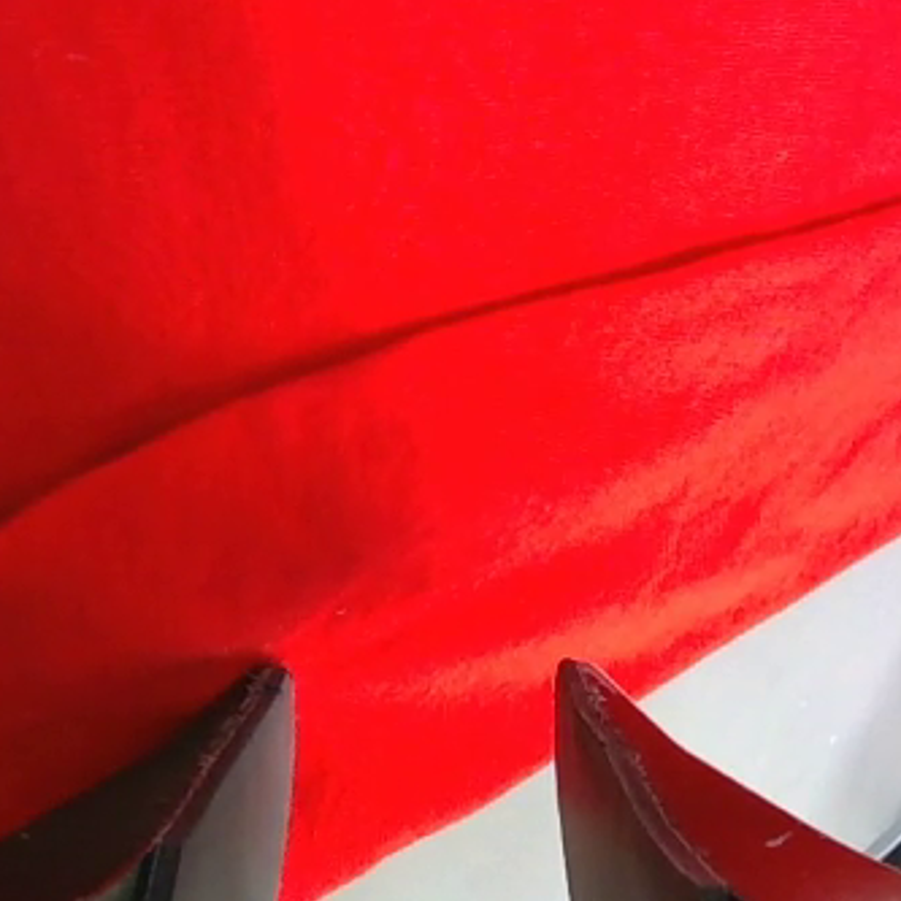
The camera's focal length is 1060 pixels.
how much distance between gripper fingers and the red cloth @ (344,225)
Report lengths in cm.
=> 6.6 cm.
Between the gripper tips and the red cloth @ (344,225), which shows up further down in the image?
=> The gripper tips.
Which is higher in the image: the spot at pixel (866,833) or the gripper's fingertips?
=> The gripper's fingertips.
